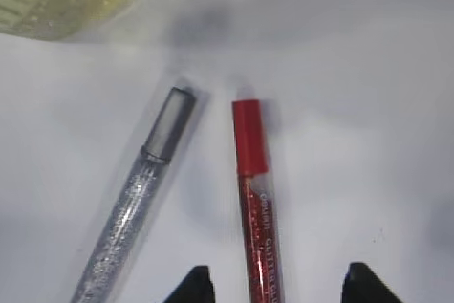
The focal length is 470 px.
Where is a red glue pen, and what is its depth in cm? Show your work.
Pixel: (260, 245)
Endpoints: (243, 240), (278, 236)
Apparent size = sqrt((278 - 243)**2 + (240 - 236)**2) = 35 px
Actual size ~ 1.5 cm
Distance from the camera = focal length * actual size / apparent size = 470 * 1.5 / 35 = 20.1 cm
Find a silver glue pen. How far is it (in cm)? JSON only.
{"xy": [130, 211], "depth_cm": 20.6}
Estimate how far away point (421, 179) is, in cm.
20.8
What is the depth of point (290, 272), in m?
0.22
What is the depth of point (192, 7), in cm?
20.1
